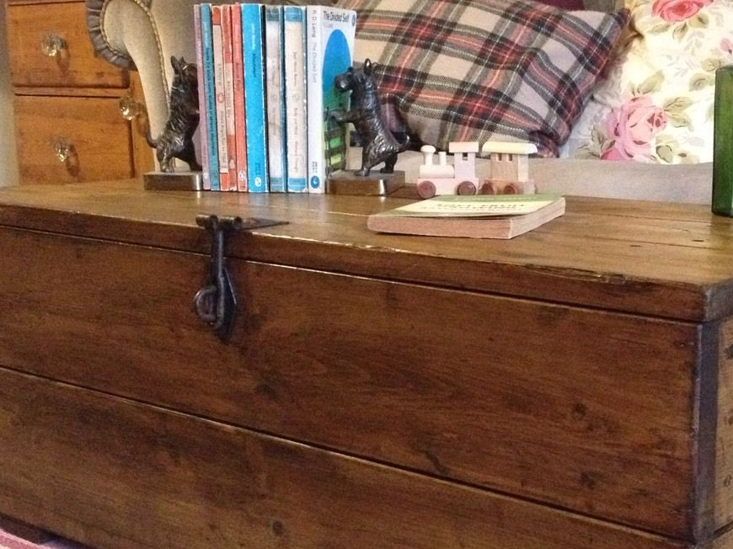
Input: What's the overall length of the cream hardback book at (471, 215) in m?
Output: 0.19 meters
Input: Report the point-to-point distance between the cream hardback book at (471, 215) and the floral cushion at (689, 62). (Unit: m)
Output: 1.02 meters
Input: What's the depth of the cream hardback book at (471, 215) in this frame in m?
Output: 1.88 meters
